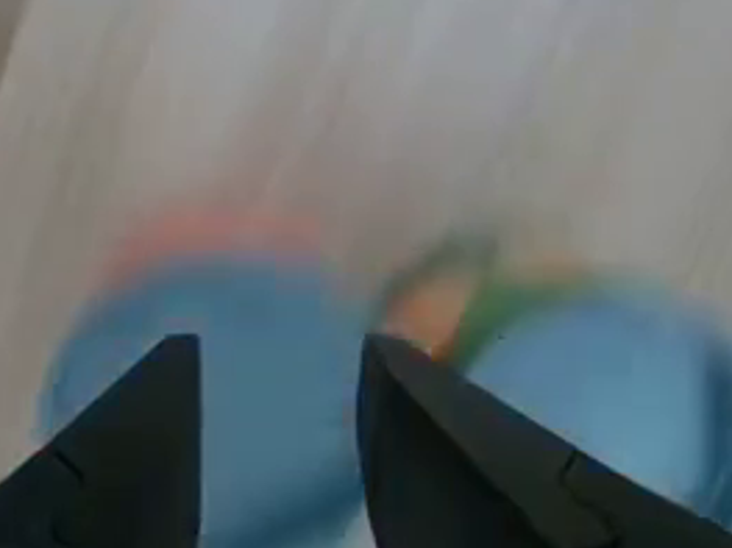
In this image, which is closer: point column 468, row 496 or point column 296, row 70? point column 468, row 496
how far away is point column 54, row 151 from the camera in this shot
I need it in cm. roughly 19.2 cm
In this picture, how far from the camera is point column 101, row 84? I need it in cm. roughly 19.1 cm
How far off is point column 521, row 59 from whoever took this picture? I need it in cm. roughly 21.0 cm
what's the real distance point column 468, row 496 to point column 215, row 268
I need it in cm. roughly 11.4 cm
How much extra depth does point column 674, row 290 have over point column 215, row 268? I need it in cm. roughly 5.1 cm
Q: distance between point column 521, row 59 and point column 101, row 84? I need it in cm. roughly 9.5 cm
